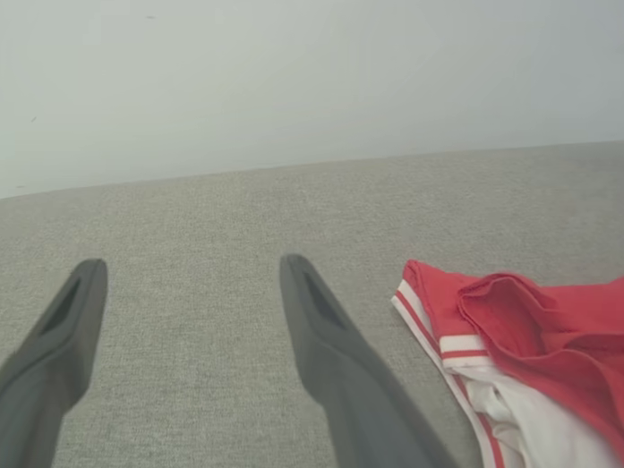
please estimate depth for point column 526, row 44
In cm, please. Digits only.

67

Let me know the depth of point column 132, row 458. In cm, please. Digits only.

20

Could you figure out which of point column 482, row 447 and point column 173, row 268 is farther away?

point column 173, row 268

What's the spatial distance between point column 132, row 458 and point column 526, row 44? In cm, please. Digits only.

72

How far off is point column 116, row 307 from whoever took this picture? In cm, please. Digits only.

28

